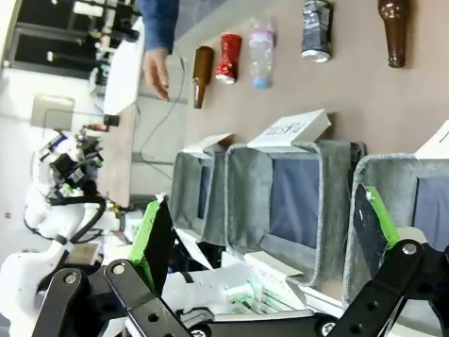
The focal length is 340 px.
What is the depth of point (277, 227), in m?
0.64
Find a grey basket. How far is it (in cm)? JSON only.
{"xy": [399, 183], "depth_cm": 42.7}
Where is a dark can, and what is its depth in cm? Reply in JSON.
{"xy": [316, 30], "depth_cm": 59.8}
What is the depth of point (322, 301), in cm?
48.8
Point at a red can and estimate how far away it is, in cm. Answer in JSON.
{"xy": [230, 58], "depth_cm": 87.1}
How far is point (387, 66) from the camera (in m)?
0.50
